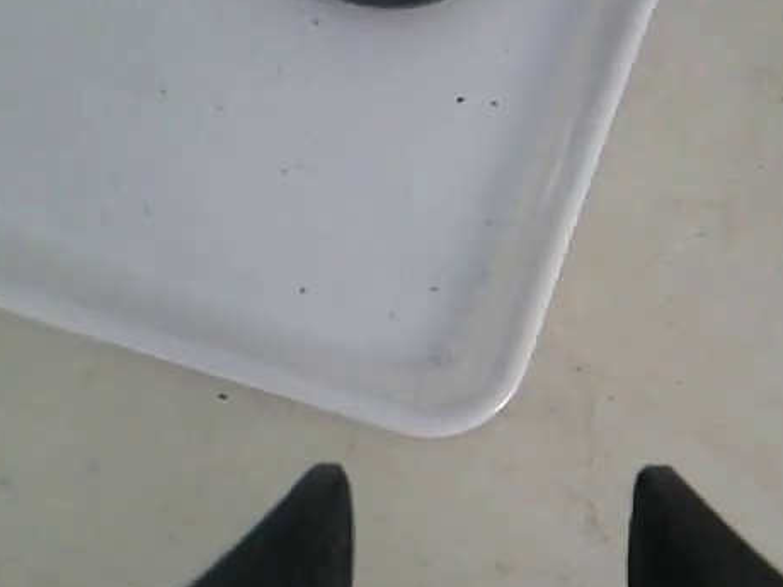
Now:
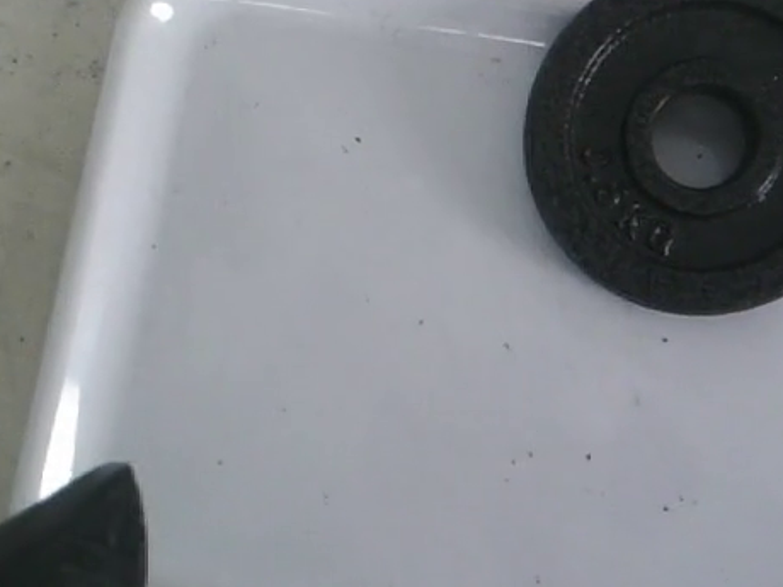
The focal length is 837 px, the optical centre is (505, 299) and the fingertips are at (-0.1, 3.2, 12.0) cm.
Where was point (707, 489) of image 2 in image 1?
[323, 162]
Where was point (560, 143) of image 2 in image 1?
out of view
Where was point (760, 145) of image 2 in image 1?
out of view
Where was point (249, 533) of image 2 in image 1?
out of view
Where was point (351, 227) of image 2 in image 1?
out of view
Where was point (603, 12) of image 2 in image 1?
out of view
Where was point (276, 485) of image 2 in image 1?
out of view
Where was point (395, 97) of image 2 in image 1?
out of view
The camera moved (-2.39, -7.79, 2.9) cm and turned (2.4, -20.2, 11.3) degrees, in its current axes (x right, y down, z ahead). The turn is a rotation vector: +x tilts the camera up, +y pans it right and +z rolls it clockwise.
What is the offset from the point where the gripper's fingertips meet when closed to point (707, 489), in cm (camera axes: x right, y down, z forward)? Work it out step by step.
Same point in image 1: (323, 162)
Lens distortion: small
With the camera's turn undone = (323, 162) rotated by (-2.4, 20.2, -11.3) degrees = (601, 209)
Parallax in y = 209 − 489 = -280 px
Pixels from centre = 209 − 299 = -90 px
Depth = (focal length × move down − pixels from centre × move ahead) / parallax = (837 × (-7.79) − (-90) × 2.9) / (-280) = (-6520.23 − (-261)) / (-280) = -6259.23 / (-280) = 22.4 cm
Right of the camera = (x − centre x) × depth / focal length = (707 − 505) × 22.4 / 837 = 5.4 cm
Down from the camera = (y − centre y) × depth / focal length = (489 − 299) × 22.4 / 837 = 5.1 cm
Offset = (right, down, depth) − fingertips = (5.4, 5.1, 22.4) − (-0.1, 3.2, 12.0) = (5.5, 1.9, 10.4) cm
Between the fingers? no
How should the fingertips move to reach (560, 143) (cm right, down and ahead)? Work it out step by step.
Same point in image 1: out of view, so can't triangulate
Depth by eye ≈ 21.6 cm
Right of the camera = (x − centre x) × depth / focal length = (560 − 505) × 21.6 / 837 = 1.4 cm
Down from the camera = (y − centre y) × depth / focal length = (143 − 299) × 21.6 / 837 = -4.0 cm
Offset = (right, down, depth) − fingertips = (1.4, -4.0, 21.6) − (-0.1, 3.2, 12.0) = (1.5, -7.2, 9.6) cm
Between the fingers? no
